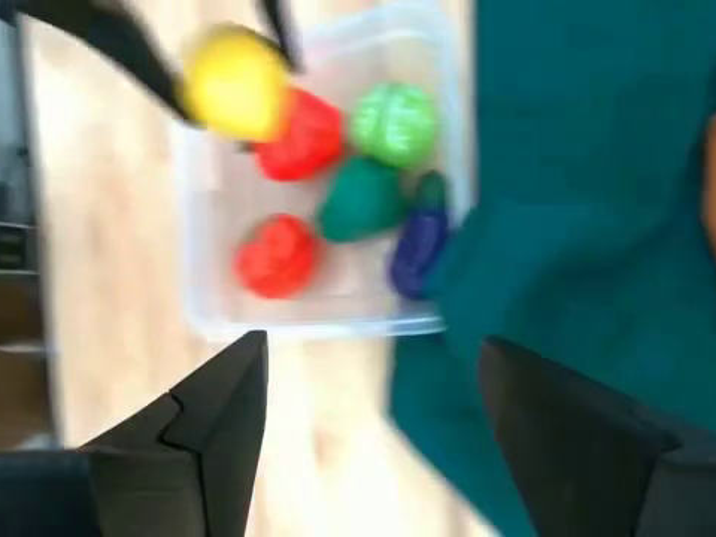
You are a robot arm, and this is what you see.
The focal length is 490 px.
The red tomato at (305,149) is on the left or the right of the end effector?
Going by the photo, left.
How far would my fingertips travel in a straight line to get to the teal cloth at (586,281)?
That's about 8.0 inches.
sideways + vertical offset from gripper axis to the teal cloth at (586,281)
Move 5.2 inches to the right and 1.6 inches down.
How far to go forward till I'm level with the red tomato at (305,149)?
7.9 inches ahead.
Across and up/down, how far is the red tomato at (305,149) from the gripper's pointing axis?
To center the red tomato at (305,149) on the tool axis, the gripper moves 0.8 inches to the left and 0.9 inches up.
